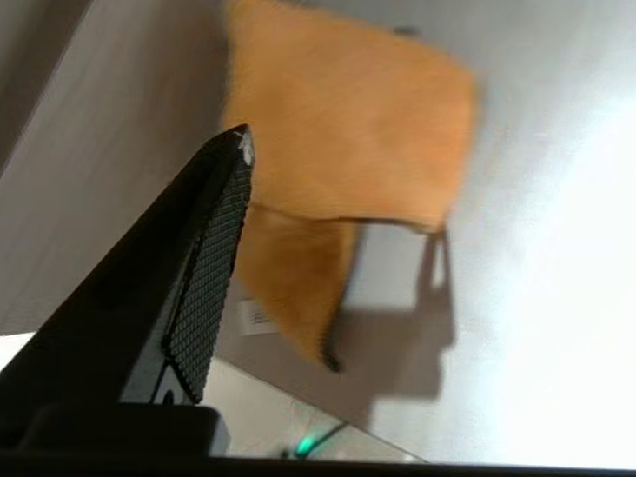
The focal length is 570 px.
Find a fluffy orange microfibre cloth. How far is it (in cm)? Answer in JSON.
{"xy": [354, 97], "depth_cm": 29.2}
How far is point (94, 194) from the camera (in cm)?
27.4
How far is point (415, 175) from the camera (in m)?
0.302
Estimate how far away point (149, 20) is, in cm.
26.5
